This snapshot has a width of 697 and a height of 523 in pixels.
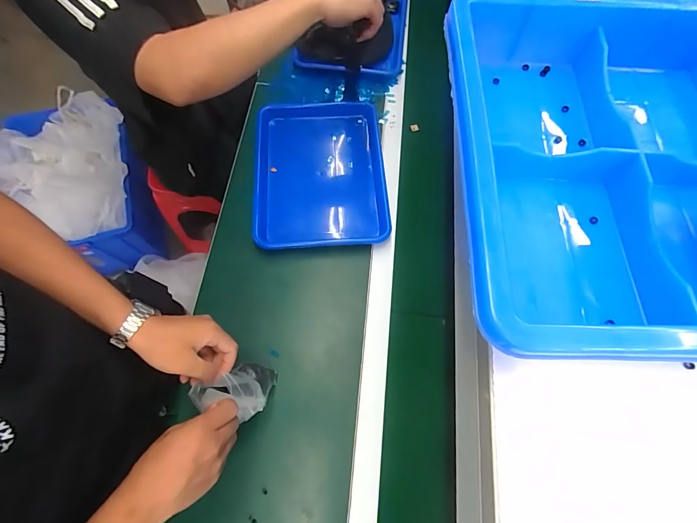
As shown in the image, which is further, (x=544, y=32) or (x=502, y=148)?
(x=544, y=32)

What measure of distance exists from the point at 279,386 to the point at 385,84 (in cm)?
66.3

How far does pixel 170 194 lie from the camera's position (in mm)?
1045

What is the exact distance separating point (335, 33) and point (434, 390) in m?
0.74

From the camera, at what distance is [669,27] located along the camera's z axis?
225 mm

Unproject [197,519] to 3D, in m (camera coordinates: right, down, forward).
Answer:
(-0.207, 0.354, 0.480)

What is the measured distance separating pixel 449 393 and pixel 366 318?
18.3 centimetres

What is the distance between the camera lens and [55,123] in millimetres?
1209

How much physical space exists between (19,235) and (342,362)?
1.440 ft

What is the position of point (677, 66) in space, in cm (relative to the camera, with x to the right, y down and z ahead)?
(22.8, -13.5, 24.2)

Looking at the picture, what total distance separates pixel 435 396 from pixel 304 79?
70.7cm

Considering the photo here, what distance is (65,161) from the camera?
45.48 inches

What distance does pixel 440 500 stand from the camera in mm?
512

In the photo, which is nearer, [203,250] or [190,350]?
[190,350]

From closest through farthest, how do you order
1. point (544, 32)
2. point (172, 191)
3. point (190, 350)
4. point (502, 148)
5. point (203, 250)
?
point (502, 148) < point (544, 32) < point (190, 350) < point (172, 191) < point (203, 250)

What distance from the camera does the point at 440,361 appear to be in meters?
0.60

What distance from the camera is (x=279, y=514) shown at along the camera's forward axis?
0.49 metres

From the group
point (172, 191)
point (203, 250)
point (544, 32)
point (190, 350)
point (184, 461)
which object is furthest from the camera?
point (203, 250)

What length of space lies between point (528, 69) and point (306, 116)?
560mm

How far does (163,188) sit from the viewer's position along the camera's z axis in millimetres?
1009

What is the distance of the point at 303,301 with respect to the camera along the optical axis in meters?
0.63

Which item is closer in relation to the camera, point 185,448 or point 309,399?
point 185,448

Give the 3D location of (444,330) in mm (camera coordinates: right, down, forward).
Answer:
(166, 118, 603)
